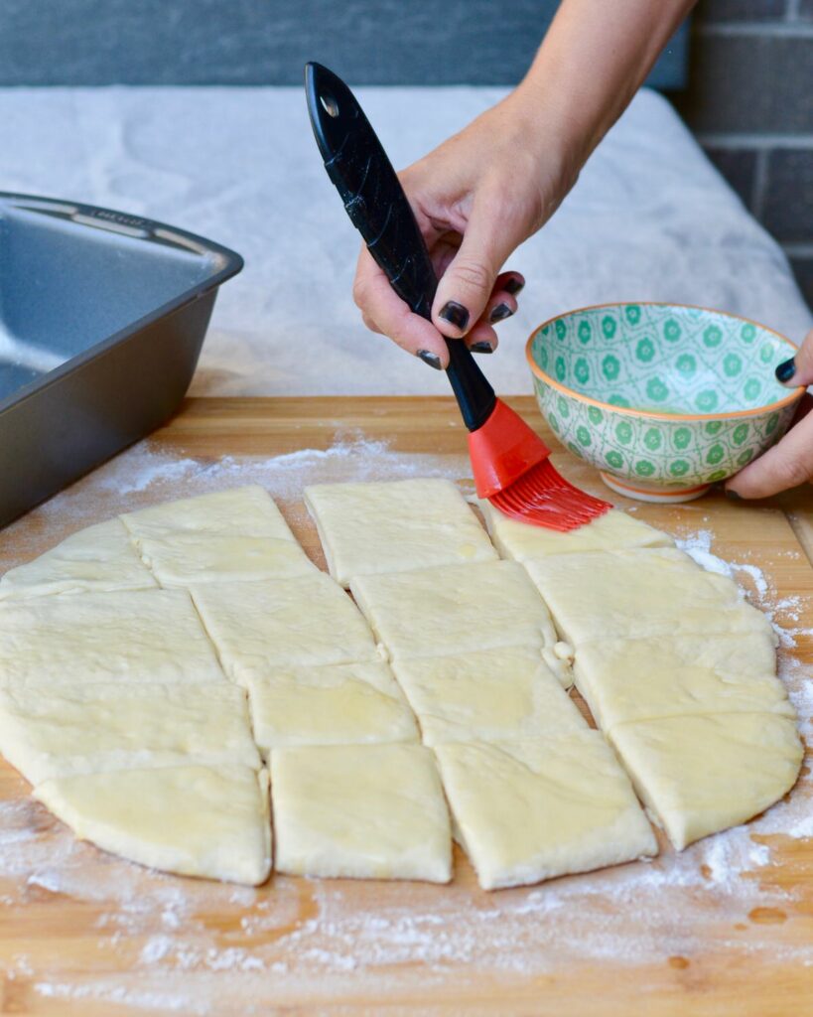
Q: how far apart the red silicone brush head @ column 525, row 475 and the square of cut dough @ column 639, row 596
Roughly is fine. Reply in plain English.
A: Straight line: 8 cm.
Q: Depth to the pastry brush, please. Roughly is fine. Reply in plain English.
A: I'd estimate 70 cm.
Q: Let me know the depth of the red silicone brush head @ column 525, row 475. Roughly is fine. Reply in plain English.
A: Its depth is about 74 cm.
